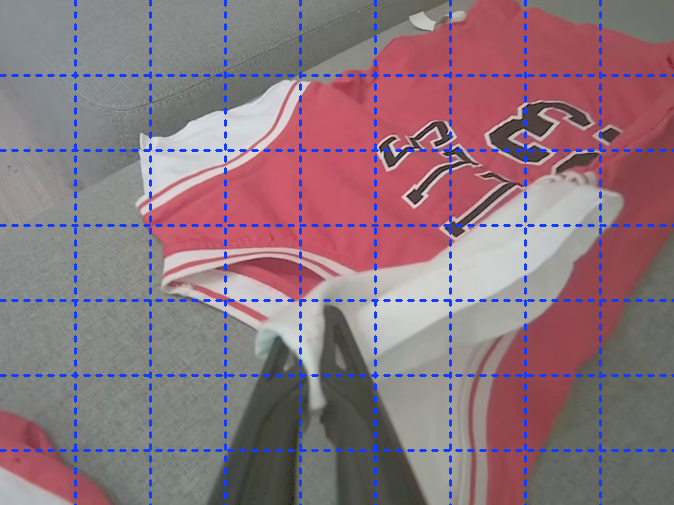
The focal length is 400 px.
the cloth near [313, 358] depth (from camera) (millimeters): 81
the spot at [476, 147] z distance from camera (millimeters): 266
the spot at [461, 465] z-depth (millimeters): 136
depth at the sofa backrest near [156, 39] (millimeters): 458
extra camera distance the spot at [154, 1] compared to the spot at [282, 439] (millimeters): 441
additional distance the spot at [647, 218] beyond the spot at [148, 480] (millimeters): 70
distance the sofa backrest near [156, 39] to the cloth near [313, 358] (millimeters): 502
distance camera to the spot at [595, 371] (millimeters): 180
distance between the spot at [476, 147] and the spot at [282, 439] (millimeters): 244
